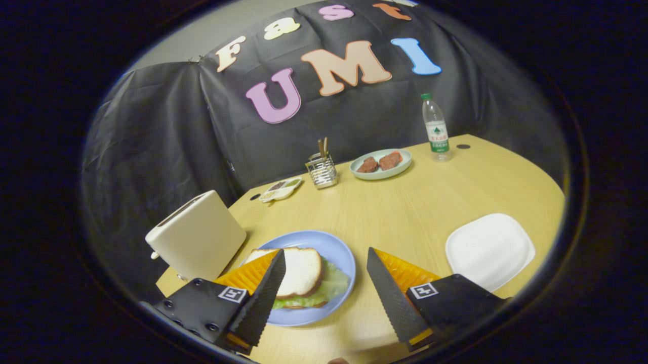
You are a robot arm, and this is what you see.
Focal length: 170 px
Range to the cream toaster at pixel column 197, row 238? around 9.2 inches
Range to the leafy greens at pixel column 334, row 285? around 6.9 inches
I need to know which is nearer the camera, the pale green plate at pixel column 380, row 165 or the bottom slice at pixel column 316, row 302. the bottom slice
